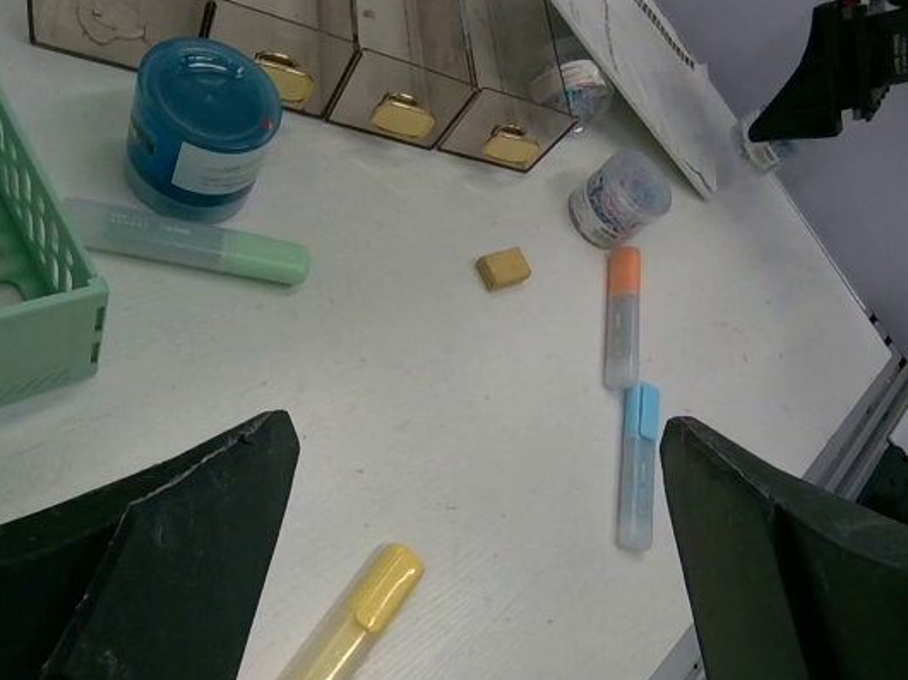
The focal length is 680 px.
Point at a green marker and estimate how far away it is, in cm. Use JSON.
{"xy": [113, 228], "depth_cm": 32.4}
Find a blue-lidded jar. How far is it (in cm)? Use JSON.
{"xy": [206, 112], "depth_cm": 30.8}
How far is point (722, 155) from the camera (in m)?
0.681
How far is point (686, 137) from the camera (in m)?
0.628
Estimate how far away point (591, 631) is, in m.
0.396
